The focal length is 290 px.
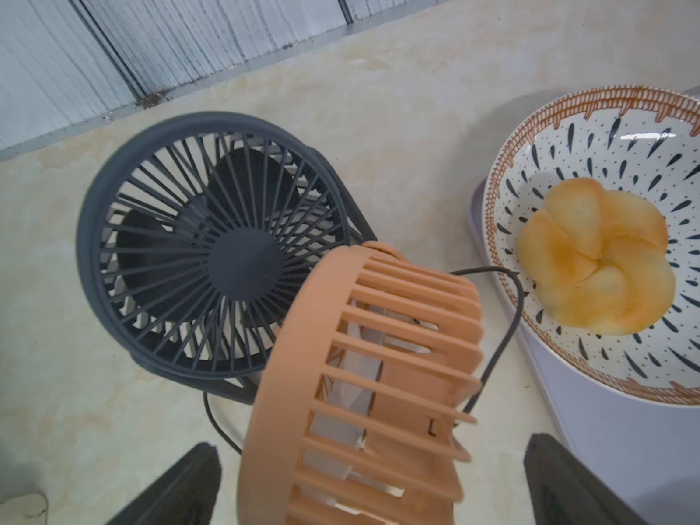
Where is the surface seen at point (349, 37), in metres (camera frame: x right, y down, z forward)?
(0.000, -0.211, 0.311)

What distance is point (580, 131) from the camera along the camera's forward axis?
0.732 feet

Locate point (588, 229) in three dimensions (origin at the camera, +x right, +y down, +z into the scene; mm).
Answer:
(149, -19, 181)

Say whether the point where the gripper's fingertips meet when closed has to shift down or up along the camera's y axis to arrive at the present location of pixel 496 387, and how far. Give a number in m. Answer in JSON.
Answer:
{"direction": "down", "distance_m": 0.029}

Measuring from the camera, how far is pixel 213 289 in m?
0.146

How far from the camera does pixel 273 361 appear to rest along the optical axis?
0.288 ft

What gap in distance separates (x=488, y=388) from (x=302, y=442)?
0.174 metres

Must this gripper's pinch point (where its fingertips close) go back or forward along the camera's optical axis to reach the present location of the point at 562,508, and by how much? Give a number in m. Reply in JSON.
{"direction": "back", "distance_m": 0.024}

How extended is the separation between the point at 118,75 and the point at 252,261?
0.915 feet

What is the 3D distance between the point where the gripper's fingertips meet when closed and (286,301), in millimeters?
86

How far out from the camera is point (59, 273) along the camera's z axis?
273 millimetres

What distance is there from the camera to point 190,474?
80mm

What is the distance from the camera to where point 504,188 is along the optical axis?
8.45 inches

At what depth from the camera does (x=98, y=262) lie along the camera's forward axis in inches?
5.21

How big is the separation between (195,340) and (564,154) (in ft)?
0.917

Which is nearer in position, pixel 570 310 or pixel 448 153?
pixel 570 310

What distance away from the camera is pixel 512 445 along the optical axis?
0.638 feet

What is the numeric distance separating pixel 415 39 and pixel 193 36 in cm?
20.9

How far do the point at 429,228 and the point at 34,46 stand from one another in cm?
36.0

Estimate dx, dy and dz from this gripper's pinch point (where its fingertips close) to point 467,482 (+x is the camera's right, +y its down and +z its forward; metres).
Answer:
(0.077, 0.085, 0.100)

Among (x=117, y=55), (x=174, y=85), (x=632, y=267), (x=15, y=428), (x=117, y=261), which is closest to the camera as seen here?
(x=117, y=261)

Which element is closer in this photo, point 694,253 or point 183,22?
point 694,253

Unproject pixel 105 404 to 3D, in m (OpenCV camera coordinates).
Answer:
(-0.196, 0.107, 0.235)

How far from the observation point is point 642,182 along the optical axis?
0.219 metres

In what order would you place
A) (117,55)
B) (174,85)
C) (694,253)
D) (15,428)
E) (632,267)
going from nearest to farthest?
1. (632,267)
2. (694,253)
3. (15,428)
4. (117,55)
5. (174,85)

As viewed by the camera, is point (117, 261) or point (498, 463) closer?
point (117, 261)

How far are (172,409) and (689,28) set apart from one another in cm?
53.6
